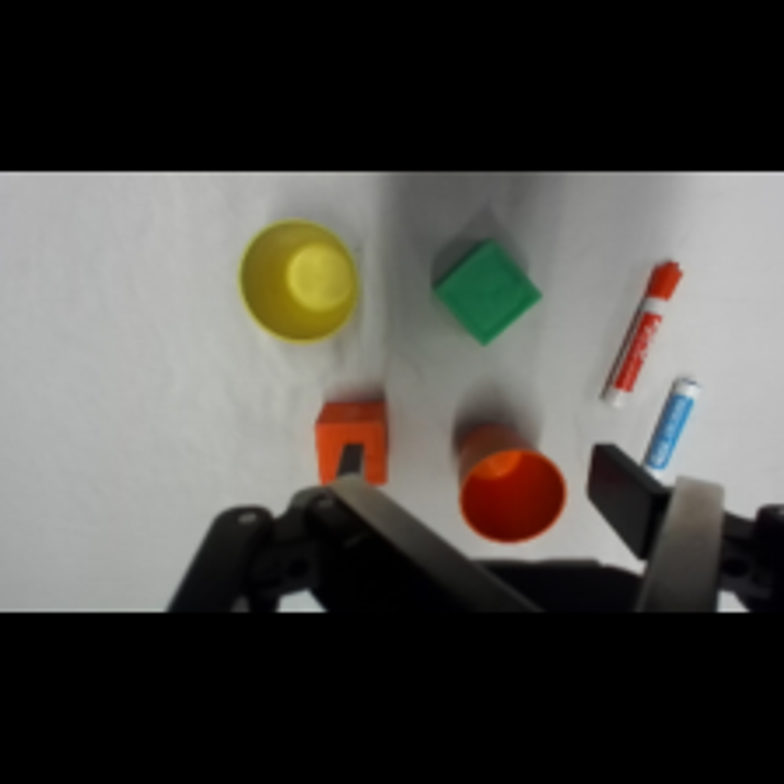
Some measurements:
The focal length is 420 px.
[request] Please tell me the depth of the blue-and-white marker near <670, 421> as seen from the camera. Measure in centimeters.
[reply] about 37.2 cm
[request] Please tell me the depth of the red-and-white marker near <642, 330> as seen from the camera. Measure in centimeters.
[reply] about 35.0 cm
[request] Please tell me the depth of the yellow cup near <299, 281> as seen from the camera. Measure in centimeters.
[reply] about 35.3 cm
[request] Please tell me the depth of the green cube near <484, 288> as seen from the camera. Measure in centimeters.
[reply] about 30.7 cm
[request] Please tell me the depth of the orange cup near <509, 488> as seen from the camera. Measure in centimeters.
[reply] about 38.6 cm
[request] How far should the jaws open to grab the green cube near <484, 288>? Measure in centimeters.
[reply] about 5.4 cm
